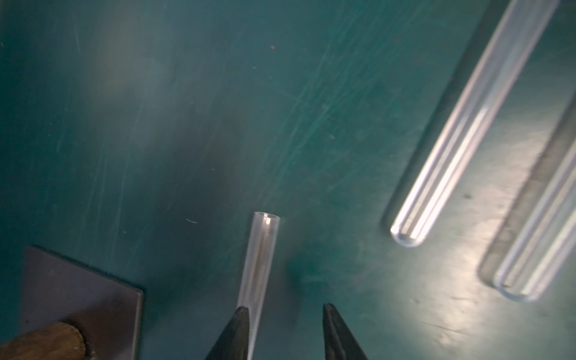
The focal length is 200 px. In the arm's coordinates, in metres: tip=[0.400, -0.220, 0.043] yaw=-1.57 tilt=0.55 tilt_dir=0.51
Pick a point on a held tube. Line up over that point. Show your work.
Held tube: pixel (258, 265)
Going straight down, the gripper lands at: (297, 285)
Error right in the image ≈ -0.025 m
Error up in the image ≈ 0.009 m
Image right, in the arm's axes = (cos(yaw), sin(yaw)) = (cos(-1.57), sin(-1.57)) = (0.001, -1.000)
Image up, in the arm's axes = (-sin(yaw), cos(yaw)) = (1.000, 0.001)
Move = error right × image right + error up × image up = -0.025 × (0.001, -1.000) + 0.009 × (1.000, 0.001) = (0.009, 0.025) m
Goal = tip + move = (0.400, -0.220) + (0.009, 0.025) = (0.409, -0.195) m
Length of the move = √(0.009² + 0.025²) = 0.027 m
Already lined up (within 0.02 m)? 0.027 ≥ 0.02, so no
